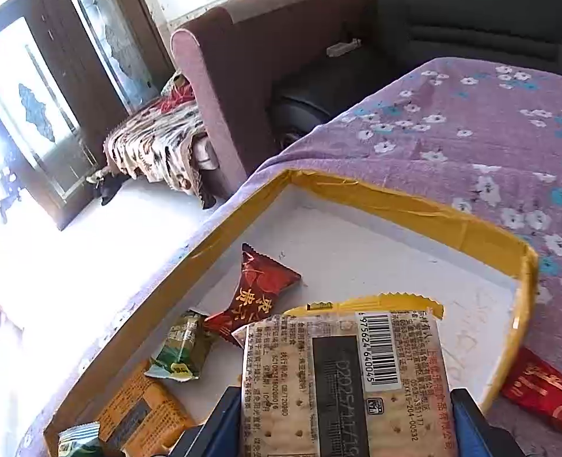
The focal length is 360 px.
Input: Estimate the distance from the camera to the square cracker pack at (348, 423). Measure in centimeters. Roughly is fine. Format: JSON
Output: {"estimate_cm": 9}
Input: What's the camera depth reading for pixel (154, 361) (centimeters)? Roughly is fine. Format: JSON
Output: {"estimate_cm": 25}
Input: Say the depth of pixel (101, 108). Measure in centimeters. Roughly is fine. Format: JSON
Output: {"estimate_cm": 270}
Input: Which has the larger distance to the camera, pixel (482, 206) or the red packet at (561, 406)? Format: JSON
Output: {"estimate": "pixel (482, 206)"}
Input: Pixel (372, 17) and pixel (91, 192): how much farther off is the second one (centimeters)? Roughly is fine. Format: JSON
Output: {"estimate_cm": 142}
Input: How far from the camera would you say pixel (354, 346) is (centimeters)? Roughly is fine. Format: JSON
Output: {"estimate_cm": 11}
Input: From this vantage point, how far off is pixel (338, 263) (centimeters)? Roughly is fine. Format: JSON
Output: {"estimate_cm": 27}
